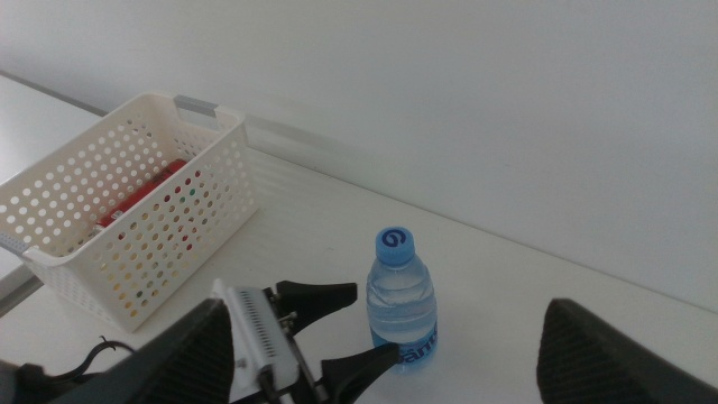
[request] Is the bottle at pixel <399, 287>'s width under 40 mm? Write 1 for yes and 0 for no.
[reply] 0
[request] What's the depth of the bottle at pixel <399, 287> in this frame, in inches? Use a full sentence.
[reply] Measured from the camera, the bottle at pixel <399, 287> is 16.3 in away.
